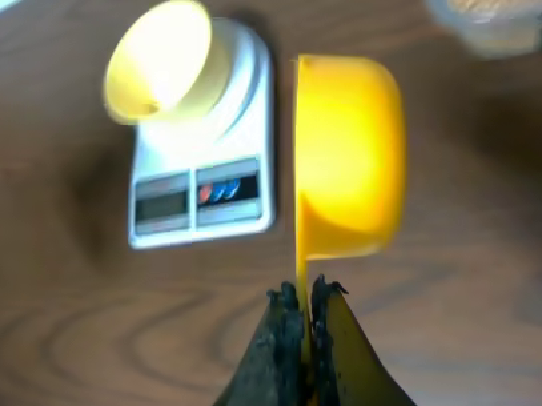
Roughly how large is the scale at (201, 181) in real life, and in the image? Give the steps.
Actual size ≈ 21.1 cm
Edge pixels: (176, 1), (212, 239)
Apparent size = √((212 - 176)² + (239 - 1)²) = 241 px
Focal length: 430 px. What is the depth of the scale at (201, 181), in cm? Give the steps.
Distance from the camera = focal length · actual size / apparent size = 430 · 21.1 / 241 = 37.6 cm
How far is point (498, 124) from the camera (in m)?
0.306
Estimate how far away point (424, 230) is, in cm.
30.4
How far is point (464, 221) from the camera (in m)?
0.294
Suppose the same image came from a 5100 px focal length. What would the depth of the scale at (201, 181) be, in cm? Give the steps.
Distance from the camera = focal length · actual size / apparent size = 5100 · 21.1 / 241 = 446.5 cm
